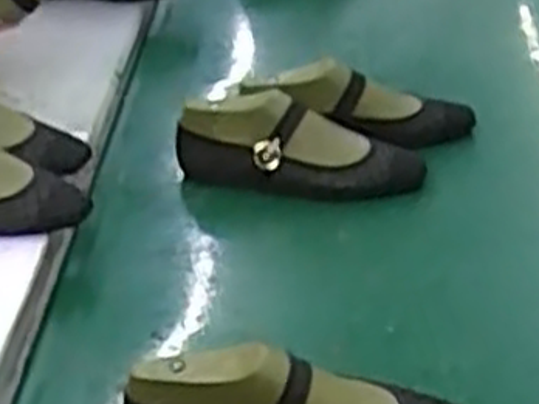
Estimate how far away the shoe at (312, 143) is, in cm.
125.8
